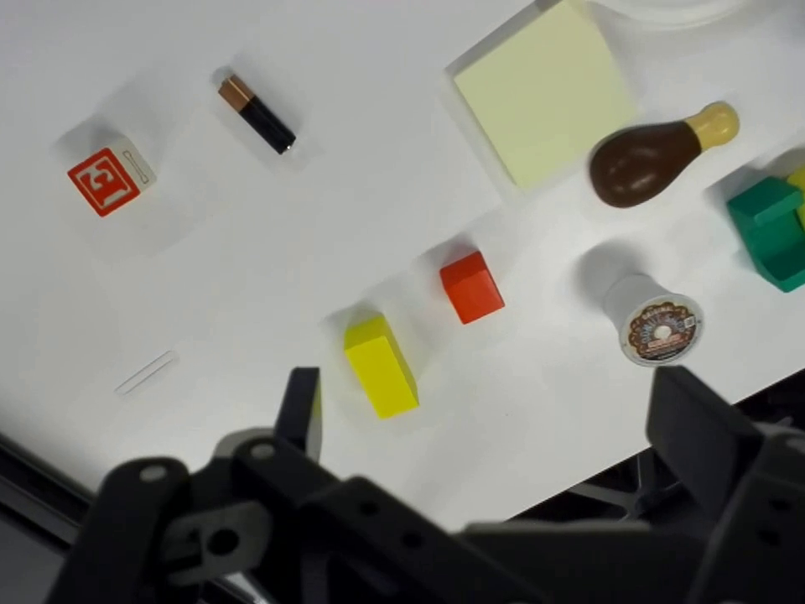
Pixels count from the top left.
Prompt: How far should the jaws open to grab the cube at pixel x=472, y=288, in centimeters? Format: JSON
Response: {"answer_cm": 2.8}

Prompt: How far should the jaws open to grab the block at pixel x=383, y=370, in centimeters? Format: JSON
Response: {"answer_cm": 3.4}

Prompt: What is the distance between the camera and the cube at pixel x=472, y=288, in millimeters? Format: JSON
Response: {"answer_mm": 369}

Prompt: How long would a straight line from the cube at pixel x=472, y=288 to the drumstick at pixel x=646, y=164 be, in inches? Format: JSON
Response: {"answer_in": 4.8}

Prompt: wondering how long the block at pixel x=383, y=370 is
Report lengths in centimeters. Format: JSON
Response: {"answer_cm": 6.8}

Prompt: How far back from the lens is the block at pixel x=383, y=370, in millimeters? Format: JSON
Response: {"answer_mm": 398}

